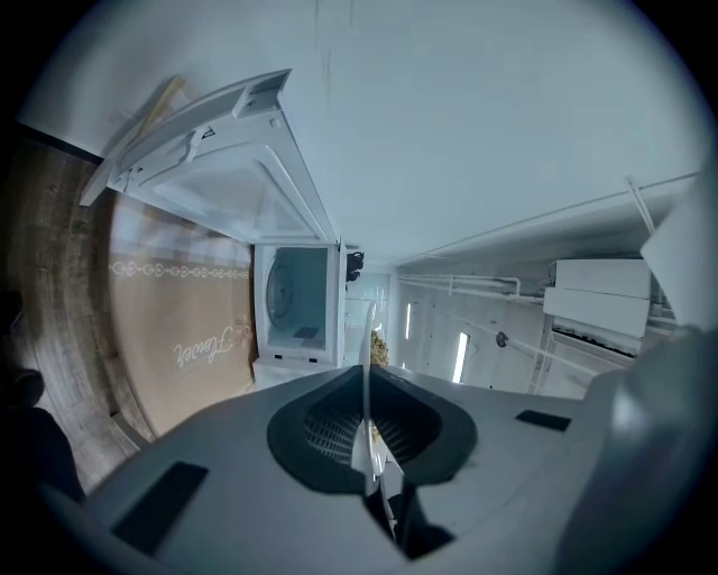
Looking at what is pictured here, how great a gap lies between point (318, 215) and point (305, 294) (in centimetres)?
30.8

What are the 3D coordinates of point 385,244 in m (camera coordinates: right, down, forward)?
(0.302, -0.535, 2.122)

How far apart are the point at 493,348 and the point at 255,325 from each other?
366.4cm

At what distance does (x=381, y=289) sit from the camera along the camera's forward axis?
6.257 m

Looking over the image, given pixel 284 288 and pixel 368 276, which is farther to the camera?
pixel 368 276

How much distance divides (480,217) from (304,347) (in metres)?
1.245

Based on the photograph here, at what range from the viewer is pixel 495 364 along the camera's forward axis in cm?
246.5

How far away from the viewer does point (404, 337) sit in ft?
20.097

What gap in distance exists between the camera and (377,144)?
450 mm

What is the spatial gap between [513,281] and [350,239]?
1.977 meters

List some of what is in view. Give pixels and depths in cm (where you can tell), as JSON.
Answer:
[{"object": "food", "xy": [378, 347]}, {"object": "door", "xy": [224, 167], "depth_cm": 11.0}, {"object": "mat", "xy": [184, 326]}]

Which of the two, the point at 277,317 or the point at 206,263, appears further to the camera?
the point at 277,317

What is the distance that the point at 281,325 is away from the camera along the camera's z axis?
472mm

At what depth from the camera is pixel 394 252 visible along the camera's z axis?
2685 millimetres

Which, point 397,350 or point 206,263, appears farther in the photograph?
point 397,350

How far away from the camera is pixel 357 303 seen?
6.334m

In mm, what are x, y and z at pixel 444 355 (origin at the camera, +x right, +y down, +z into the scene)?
(2396, 2010, 4406)

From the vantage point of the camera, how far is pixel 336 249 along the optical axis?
16.71 inches
